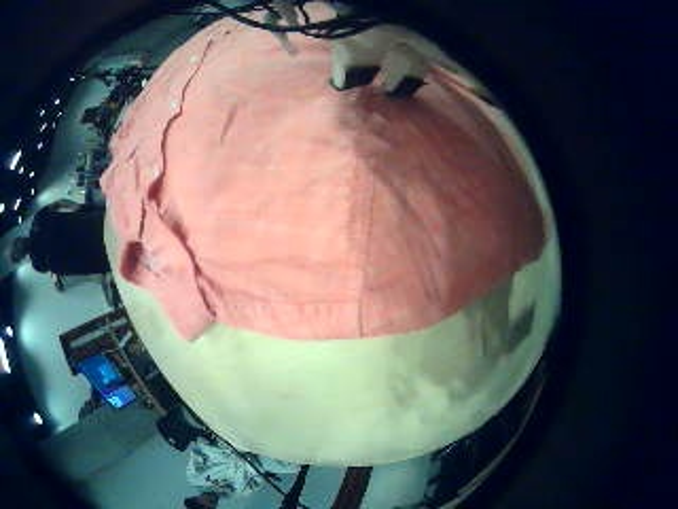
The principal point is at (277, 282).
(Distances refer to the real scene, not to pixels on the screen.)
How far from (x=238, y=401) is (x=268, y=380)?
83mm

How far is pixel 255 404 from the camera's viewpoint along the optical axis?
0.14 metres

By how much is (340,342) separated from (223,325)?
89 millimetres

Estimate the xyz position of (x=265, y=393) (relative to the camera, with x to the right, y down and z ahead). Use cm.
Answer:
(-1.0, 10.3, 12.7)

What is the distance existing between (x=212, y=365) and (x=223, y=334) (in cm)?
6.2

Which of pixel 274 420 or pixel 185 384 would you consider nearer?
pixel 274 420

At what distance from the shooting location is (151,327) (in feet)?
0.77

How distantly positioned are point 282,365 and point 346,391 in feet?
0.16

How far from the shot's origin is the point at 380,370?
74mm

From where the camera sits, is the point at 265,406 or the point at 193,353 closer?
the point at 265,406

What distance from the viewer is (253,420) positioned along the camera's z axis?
0.16 m

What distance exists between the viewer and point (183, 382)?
0.24 metres

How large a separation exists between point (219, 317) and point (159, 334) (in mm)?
193

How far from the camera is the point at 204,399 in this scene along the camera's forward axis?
220mm

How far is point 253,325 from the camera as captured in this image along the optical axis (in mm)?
98

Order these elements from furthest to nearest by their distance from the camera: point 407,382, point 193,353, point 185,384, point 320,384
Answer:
point 185,384
point 193,353
point 320,384
point 407,382

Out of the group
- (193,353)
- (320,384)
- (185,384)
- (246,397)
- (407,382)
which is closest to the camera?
(407,382)

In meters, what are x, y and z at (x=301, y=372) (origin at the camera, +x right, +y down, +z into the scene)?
(0.017, 0.062, 0.100)

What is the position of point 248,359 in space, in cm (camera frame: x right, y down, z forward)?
(-2.3, 6.4, 12.2)

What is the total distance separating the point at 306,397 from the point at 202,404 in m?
0.26

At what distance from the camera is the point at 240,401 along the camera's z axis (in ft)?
0.52

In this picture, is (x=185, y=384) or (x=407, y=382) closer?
(x=407, y=382)

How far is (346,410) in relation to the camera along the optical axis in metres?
0.09
